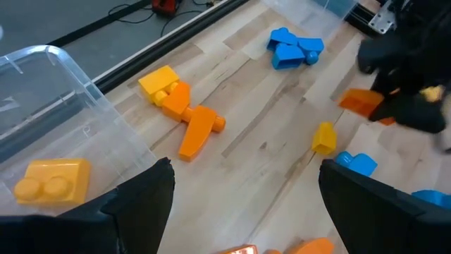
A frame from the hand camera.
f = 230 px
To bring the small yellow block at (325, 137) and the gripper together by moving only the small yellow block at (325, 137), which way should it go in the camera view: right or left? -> Left
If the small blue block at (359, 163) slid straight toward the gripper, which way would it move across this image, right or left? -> Left
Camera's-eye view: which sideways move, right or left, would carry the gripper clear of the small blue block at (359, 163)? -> Left
